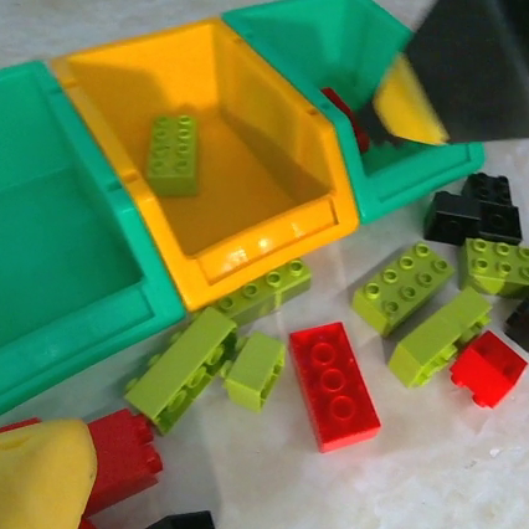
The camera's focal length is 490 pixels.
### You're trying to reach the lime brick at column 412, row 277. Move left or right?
I'd say right.

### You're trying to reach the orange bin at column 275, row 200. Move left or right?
I'd say left.

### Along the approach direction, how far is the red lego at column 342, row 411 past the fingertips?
That'd be 129 mm.

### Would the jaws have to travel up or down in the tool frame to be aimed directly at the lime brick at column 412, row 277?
For pointing at the lime brick at column 412, row 277, the required vertical shift in the gripper frame is down.

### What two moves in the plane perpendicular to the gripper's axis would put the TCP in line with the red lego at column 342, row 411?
Aligning the claw with the red lego at column 342, row 411 in the end effector's frame takes 4 mm to the right and 108 mm down.

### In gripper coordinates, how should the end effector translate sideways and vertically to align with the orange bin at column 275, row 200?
You'd move 44 mm to the left and 39 mm down.

